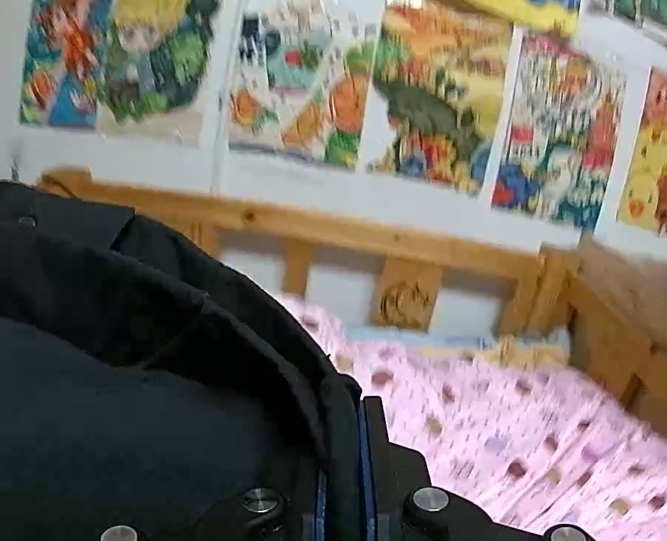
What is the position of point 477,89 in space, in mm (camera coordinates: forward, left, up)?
(800, -277, 352)

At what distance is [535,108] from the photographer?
0.80 metres

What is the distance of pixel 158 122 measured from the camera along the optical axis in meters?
0.86

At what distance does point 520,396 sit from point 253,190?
2.181ft

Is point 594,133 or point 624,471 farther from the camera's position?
point 594,133

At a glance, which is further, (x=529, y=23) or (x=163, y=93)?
(x=163, y=93)

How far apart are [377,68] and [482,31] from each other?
0.730ft

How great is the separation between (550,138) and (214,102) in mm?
676

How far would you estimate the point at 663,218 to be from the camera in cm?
85.0

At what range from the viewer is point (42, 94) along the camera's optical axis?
0.84 meters

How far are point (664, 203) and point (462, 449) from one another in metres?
0.88

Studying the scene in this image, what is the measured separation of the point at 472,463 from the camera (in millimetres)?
324

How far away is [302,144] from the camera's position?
0.86 metres

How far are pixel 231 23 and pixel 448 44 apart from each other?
0.42 meters

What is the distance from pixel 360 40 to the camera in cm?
78.5

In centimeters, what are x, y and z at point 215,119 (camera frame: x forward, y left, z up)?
(85.2, 23.5, 30.2)

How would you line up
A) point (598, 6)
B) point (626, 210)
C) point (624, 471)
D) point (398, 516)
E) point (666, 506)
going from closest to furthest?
point (398, 516) < point (666, 506) < point (624, 471) < point (598, 6) < point (626, 210)

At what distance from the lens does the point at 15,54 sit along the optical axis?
807 mm

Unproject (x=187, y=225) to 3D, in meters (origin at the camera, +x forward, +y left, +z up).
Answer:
(0.863, 0.288, 0.091)

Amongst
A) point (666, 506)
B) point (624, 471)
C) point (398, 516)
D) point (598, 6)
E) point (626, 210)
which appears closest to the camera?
point (398, 516)

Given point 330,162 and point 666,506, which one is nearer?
point 666,506

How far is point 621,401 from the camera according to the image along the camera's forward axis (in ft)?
1.86

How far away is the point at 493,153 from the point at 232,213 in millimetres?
521
